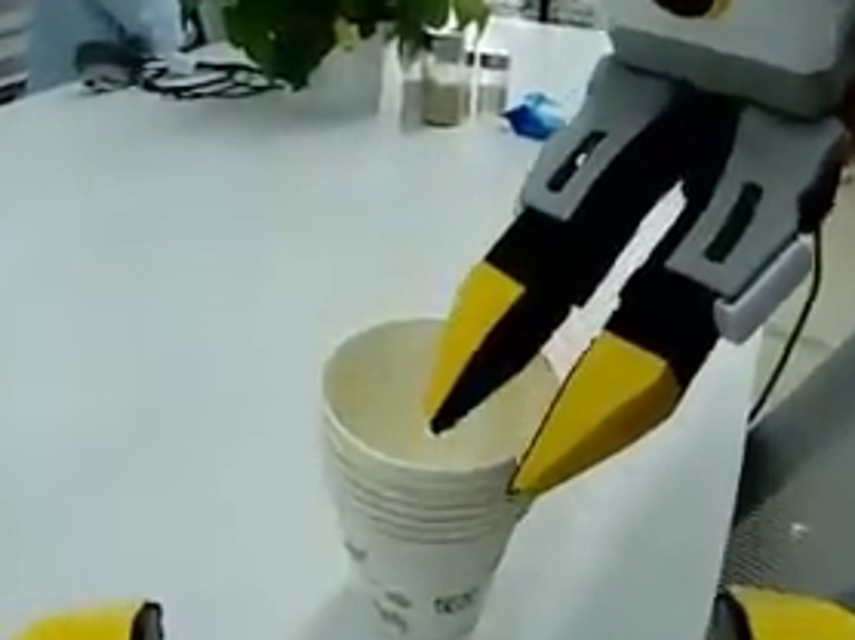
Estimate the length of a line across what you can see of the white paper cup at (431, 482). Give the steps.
True size: about 6.2 cm
Edge pixels: (324, 453), (523, 507)
Apparent size = sqrt((523 - 324)^2 + (507 - 453)^2) = 206 px
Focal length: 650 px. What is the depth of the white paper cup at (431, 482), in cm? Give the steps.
Distance = focal length * true size / apparent size = 650 * 6.2 / 206 = 19.6 cm
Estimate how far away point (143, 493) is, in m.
0.290
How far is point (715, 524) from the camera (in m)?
0.293
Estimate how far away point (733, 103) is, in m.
0.175
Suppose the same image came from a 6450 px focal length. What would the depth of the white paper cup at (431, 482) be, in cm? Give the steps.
Distance = focal length * true size / apparent size = 6450 * 6.2 / 206 = 194.1 cm
